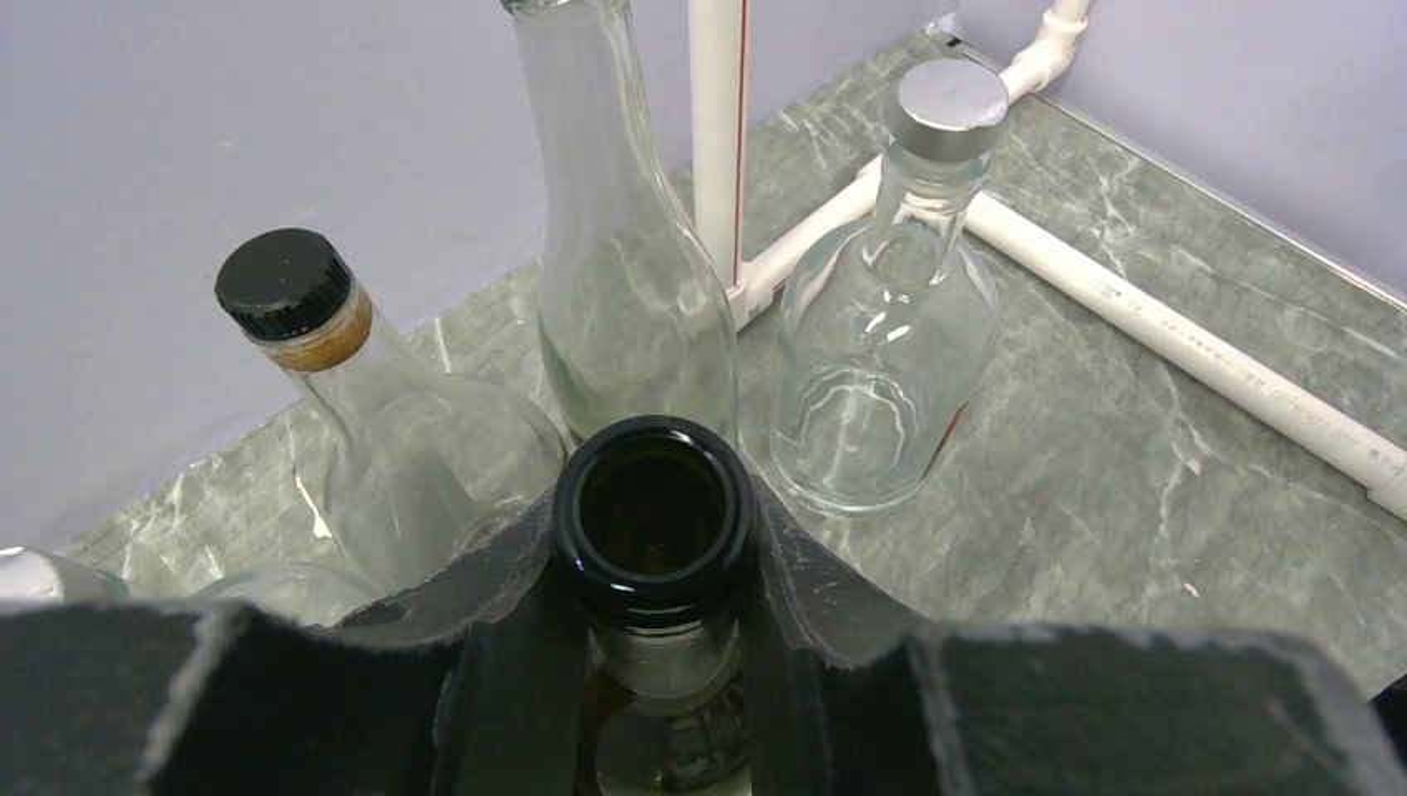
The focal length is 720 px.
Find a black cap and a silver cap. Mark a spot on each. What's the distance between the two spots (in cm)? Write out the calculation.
Black cap: at (286, 274), depth ≈ 16.8 cm
Silver cap: at (944, 108), depth ≈ 20.8 cm
Gap across the image ≈ 17.8 cm
Depth gap = 20.8 - 16.8 = 4.0 cm
Straight-line distance = sqrt(gap across the image^2 + depth gap^2) = sqrt(17.8^2 + 4.0^2) = 18.2 cm
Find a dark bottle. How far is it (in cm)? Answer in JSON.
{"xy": [652, 501], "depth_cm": 12.9}
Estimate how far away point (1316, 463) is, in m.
0.401
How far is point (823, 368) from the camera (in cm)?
30.4
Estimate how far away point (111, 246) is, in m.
0.327
